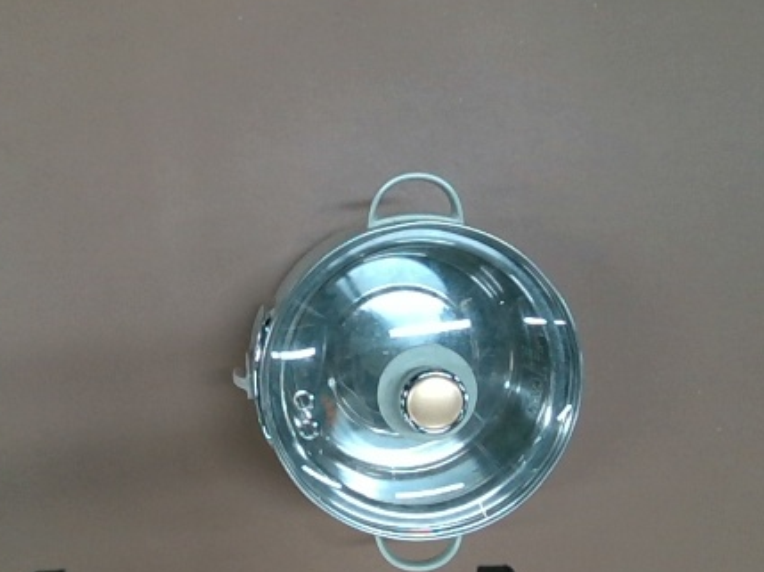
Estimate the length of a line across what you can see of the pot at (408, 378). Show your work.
Real span ~ 23.9 cm
Opposite edges: (302, 491), (531, 262)
Apparent span = sqrt((531 - 302)**2 + (491 - 262)**2) = 324 px
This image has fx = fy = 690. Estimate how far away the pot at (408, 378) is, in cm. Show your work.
Depth = focal length * real span / apparent span = 690 * 23.9 / 324 = 50.9 cm
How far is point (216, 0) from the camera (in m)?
0.597
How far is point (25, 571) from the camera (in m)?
0.656
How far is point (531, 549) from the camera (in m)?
0.667
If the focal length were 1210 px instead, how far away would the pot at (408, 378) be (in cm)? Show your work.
Depth = focal length * real span / apparent span = 1210 * 23.9 / 324 = 89.3 cm
